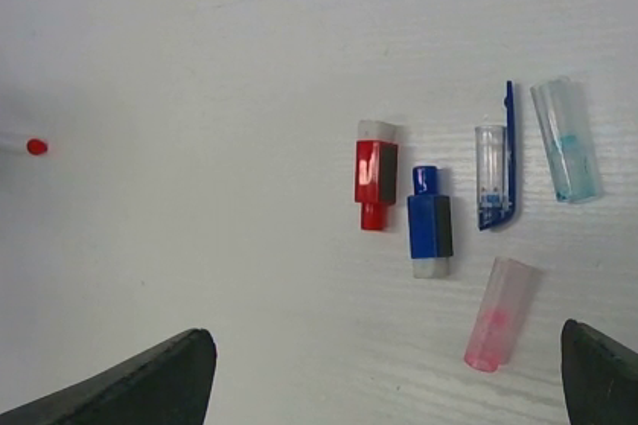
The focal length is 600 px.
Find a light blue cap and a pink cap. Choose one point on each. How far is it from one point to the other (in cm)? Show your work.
Light blue cap: pixel (565, 160), depth ≈ 18.6 cm
Pink cap: pixel (500, 314), depth ≈ 20.3 cm
Difference across the image ≈ 5.2 cm
Depth difference = 20.3 − 18.6 = 1.7 cm
Total distance = √(difference across the image² + depth difference²) = √(5.2² + 1.7²) = 5.5 cm
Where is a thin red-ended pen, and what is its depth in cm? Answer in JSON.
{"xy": [2, 142], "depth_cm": 37.6}
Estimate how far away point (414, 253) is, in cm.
21.2
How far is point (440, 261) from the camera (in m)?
0.212
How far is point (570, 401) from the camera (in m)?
0.141
